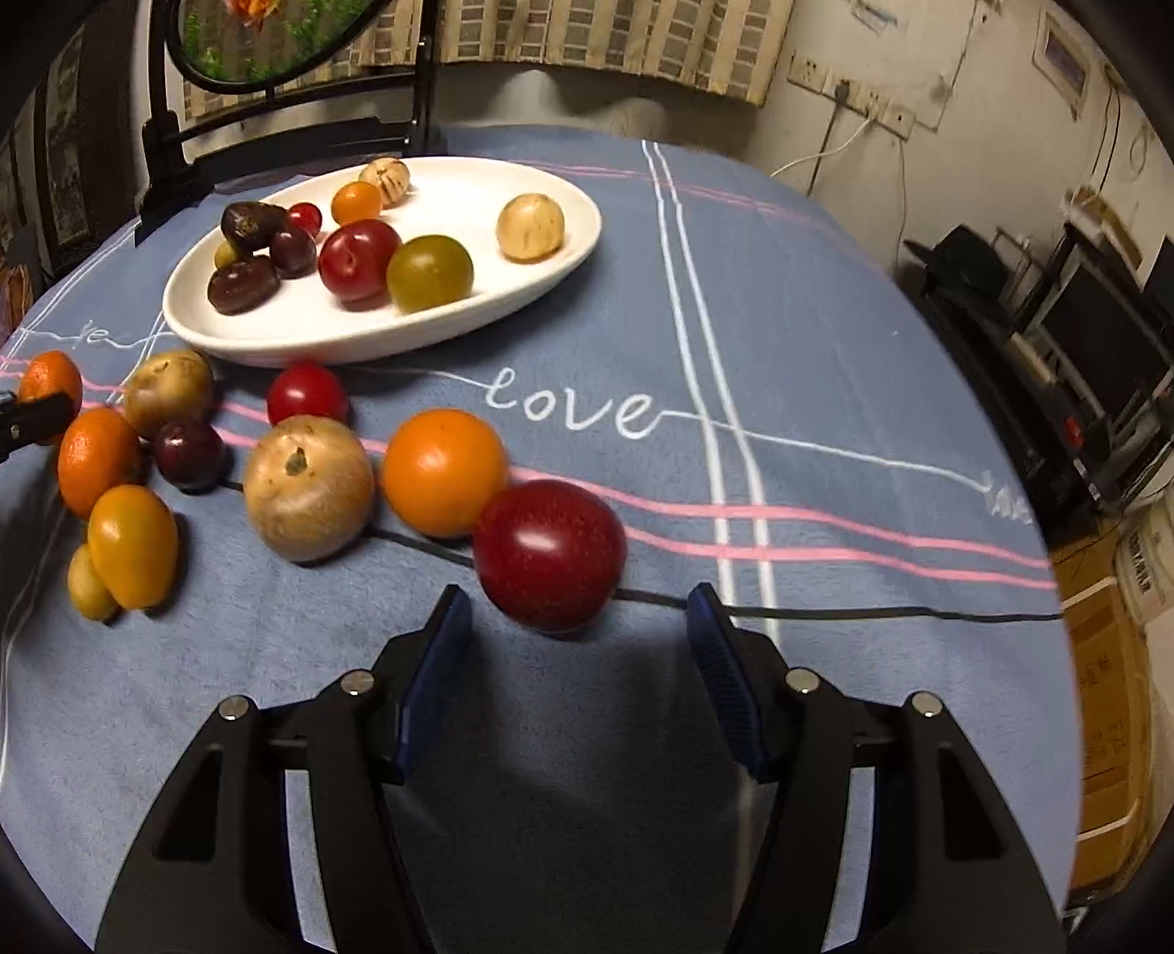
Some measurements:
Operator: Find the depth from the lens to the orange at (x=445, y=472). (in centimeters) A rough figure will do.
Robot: roughly 11 cm
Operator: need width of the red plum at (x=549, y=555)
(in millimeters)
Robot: roughly 37 mm
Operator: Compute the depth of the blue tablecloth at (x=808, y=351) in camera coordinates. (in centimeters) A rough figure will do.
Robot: roughly 21 cm
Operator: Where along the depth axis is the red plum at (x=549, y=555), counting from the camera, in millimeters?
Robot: roughly 100 mm
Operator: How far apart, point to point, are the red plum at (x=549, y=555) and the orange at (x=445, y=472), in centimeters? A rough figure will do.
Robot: roughly 4 cm
